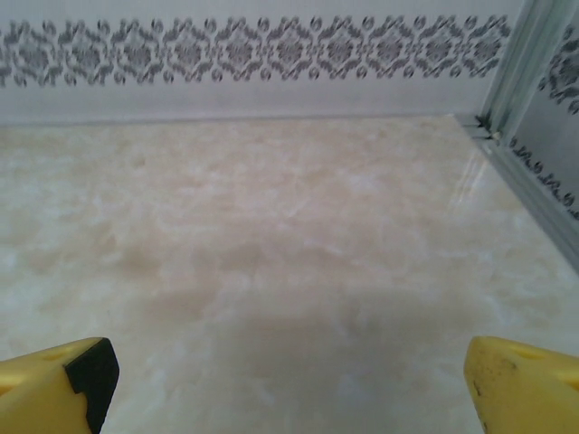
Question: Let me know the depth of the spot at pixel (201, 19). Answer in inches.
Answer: I'd say 16 in.

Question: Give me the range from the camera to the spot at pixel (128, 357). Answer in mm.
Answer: 220 mm or so.

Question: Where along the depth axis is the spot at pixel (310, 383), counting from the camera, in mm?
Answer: 209 mm, roughly.

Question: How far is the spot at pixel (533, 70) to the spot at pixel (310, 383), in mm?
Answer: I'd say 441 mm.

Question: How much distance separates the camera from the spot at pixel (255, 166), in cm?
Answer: Estimated at 37 cm.

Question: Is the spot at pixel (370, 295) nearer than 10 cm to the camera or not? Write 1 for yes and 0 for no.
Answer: 0

